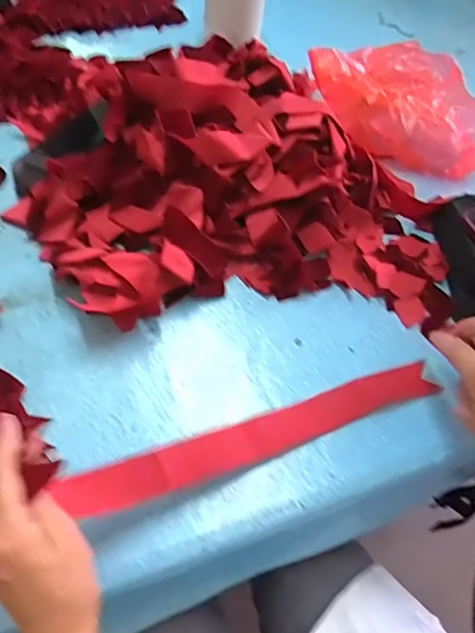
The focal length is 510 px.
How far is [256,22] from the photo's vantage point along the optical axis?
2.784 feet

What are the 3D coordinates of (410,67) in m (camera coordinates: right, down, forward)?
(0.274, -0.394, 0.800)

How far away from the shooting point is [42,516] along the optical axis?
0.358m

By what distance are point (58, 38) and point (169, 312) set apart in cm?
61.9

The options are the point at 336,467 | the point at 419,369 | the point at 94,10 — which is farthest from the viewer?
the point at 94,10

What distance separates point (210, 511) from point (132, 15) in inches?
34.32

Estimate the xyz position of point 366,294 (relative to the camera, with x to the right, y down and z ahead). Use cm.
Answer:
(15.6, -2.8, 63.0)

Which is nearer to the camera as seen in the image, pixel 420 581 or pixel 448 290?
pixel 448 290

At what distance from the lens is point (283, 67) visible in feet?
2.260

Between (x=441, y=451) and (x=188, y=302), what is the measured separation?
0.308 meters

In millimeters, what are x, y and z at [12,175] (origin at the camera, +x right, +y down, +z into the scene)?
(-309, -194, 679)

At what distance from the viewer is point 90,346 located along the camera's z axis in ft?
1.837

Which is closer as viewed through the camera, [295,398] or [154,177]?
[295,398]

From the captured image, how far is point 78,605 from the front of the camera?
13.62 inches

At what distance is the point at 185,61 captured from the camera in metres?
0.634

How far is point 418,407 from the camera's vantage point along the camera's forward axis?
55.6 cm

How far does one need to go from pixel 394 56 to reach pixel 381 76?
6.4 centimetres

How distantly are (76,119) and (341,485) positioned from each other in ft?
1.998

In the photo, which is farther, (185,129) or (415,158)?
(415,158)

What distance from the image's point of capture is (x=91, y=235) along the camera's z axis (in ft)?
2.010

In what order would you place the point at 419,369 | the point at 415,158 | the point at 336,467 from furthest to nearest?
the point at 415,158
the point at 419,369
the point at 336,467

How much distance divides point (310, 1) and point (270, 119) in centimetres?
70.2

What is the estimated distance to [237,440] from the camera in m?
0.498
